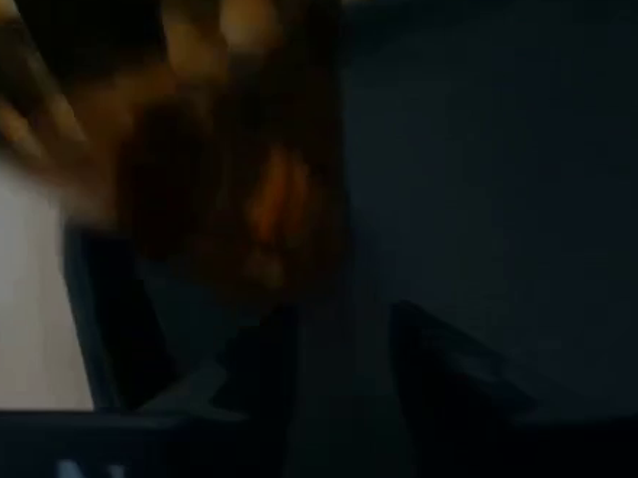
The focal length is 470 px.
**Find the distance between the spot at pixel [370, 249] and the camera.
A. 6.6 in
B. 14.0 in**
A

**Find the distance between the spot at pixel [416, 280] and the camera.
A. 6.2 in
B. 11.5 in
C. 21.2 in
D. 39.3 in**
A

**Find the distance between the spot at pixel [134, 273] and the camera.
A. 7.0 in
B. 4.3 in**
A

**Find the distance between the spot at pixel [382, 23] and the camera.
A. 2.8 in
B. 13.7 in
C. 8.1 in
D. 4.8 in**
C

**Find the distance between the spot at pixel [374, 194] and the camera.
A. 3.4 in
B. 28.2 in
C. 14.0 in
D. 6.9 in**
D

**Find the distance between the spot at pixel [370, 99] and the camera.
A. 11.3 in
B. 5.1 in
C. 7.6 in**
C

